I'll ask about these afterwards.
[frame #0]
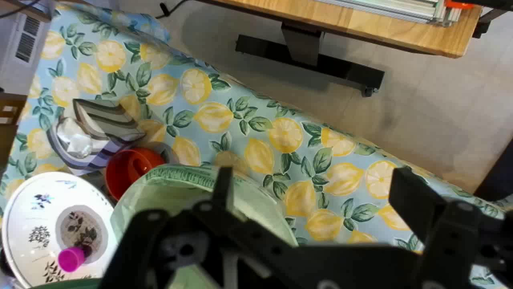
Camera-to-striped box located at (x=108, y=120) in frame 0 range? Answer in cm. 61.9 centimetres
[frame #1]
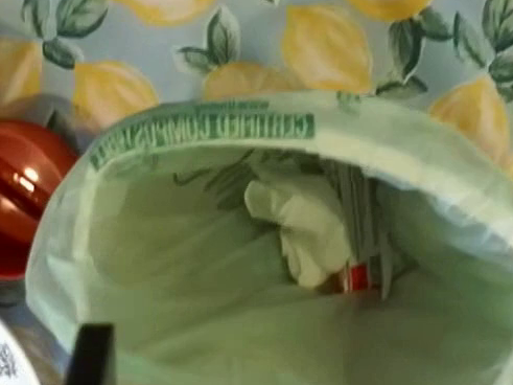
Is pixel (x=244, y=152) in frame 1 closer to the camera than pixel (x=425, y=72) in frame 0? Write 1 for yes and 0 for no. 1
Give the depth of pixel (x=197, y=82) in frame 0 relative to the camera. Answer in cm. 66.8 centimetres
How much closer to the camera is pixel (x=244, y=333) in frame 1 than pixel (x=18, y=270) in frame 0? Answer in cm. 23.8 centimetres
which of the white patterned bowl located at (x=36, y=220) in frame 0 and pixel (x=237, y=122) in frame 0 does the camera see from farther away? the white patterned bowl located at (x=36, y=220) in frame 0
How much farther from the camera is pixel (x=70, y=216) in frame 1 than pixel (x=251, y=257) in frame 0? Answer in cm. 35.3 centimetres
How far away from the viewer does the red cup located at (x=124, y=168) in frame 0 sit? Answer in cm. 69.6 centimetres
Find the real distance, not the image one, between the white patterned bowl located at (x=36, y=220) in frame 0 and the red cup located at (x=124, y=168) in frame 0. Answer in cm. 30.6 centimetres
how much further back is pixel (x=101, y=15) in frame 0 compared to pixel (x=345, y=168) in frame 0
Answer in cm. 10.6 centimetres
